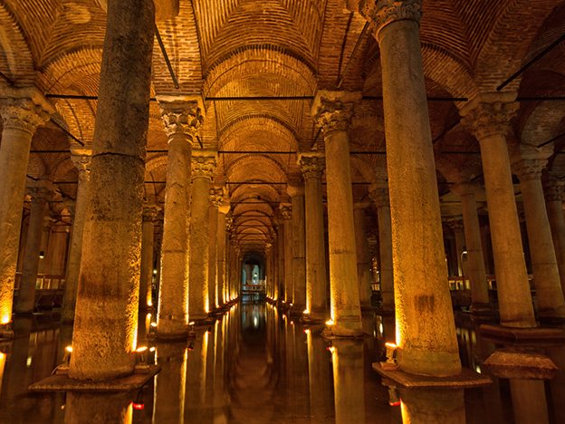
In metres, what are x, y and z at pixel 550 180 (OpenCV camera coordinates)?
(11.08, -1.30, 16.09)

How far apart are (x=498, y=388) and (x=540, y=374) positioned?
117cm

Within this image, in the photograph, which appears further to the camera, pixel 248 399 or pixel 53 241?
pixel 53 241

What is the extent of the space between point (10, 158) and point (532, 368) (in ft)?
36.6

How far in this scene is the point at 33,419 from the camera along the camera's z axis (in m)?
3.24

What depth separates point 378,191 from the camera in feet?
57.0

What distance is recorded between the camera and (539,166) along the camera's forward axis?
1295 centimetres

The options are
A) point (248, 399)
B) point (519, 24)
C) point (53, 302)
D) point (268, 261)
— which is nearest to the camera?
point (248, 399)

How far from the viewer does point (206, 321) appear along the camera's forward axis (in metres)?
12.2

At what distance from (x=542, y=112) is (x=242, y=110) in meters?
10.5

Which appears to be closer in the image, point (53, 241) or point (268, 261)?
point (53, 241)

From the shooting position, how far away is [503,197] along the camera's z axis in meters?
9.29

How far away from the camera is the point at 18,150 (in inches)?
348

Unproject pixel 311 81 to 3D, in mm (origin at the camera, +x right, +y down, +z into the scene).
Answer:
(797, -3697, 10686)

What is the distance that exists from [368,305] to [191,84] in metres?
14.2

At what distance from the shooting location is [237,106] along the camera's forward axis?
14283 mm

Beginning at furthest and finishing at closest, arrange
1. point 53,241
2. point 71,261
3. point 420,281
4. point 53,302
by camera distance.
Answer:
point 53,241
point 53,302
point 71,261
point 420,281

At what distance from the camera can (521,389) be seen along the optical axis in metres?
4.48

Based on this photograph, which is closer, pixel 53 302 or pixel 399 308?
pixel 399 308

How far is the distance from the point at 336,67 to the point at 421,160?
560cm

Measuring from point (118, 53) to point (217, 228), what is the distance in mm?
14424

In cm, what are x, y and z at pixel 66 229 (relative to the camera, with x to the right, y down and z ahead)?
(-1594, 130, 2680)

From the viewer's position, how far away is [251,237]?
142 ft
